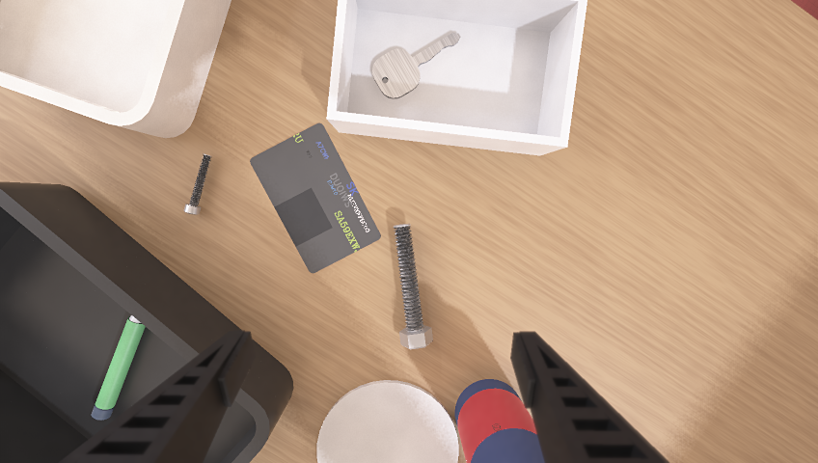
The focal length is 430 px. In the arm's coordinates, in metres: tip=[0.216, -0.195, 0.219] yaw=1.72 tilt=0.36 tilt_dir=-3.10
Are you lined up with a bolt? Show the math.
Bolt: pixel (410, 293)
Spot straight below the gripper: (392, 262)
Gap right in the picture ~ 0.011 m
Gap up in the picture ~ -0.018 m
Picture right, in the arm's axes = (cos(yaw), sin(yaw)) = (cos(1.72), sin(1.72)) = (-0.149, 0.989)
Picture up, in the arm's axes = (-sin(yaw), cos(yaw)) = (-0.989, -0.149)
Move = gap right * picture right + gap up * picture up = 0.011 * (-0.149, 0.989) + (-0.018) * (-0.989, -0.149) = (0.016, 0.014) m
New position = tip + move = (0.216, -0.195) + (0.016, 0.014) = (0.232, -0.181) m
Distance to move = sqrt(0.016**2 + 0.014**2) = 0.021 m
Lined up (within 0.02 m)? 0.021 >= 0.02, so no
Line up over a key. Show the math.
Key: pixel (405, 68)
Spot straight below the gripper: (392, 262)
Gap right in the picture ~ 0.010 m
Gap up in the picture ~ 0.126 m
Picture right, in the arm's axes = (cos(yaw), sin(yaw)) = (cos(1.72), sin(1.72)) = (-0.149, 0.989)
Picture up, in the arm's axes = (-sin(yaw), cos(yaw)) = (-0.989, -0.149)
Move = gap right * picture right + gap up * picture up = 0.010 * (-0.149, 0.989) + 0.126 * (-0.989, -0.149) = (-0.126, -0.009) m
New position = tip + move = (0.216, -0.195) + (-0.126, -0.009) = (0.090, -0.204) m
Distance to move = sqrt((-0.126)**2 + (-0.009)**2) = 0.126 m
Lined up before the move (within 0.02 m)? 0.126 >= 0.02, so no
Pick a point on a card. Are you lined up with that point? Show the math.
Card: pixel (315, 198)
Spot straight below the gripper: (392, 262)
Gap right in the picture ~ -0.050 m
Gap up in the picture ~ 0.044 m
Picture right, in the arm's axes = (cos(yaw), sin(yaw)) = (cos(1.72), sin(1.72)) = (-0.149, 0.989)
Picture up, in the arm's axes = (-sin(yaw), cos(yaw)) = (-0.989, -0.149)
Move = gap right * picture right + gap up * picture up = -0.050 * (-0.149, 0.989) + 0.044 * (-0.989, -0.149) = (-0.036, -0.056) m
New position = tip + move = (0.216, -0.195) + (-0.036, -0.056) = (0.180, -0.251) m
Distance to move = sqrt((-0.036)**2 + (-0.056)**2) = 0.067 m
Lined up (within 0.02 m)? 0.067 >= 0.02, so no
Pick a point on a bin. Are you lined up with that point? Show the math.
Bin: pixel (87, 329)
Spot straight below the gripper: (392, 262)
Gap right in the picture ~ -0.203 m
Gap up in the picture ~ -0.042 m
Picture right, in the arm's axes = (cos(yaw), sin(yaw)) = (cos(1.72), sin(1.72)) = (-0.149, 0.989)
Picture up, in the arm's axes = (-sin(yaw), cos(yaw)) = (-0.989, -0.149)
Move = gap right * picture right + gap up * picture up = -0.203 * (-0.149, 0.989) + (-0.042) * (-0.989, -0.149) = (0.072, -0.195) m
New position = tip + move = (0.216, -0.195) + (0.072, -0.195) = (0.288, -0.390) m
Distance to move = sqrt(0.072**2 + (-0.195)**2) = 0.208 m
Lined up (within 0.02 m)? 0.208 >= 0.02, so no
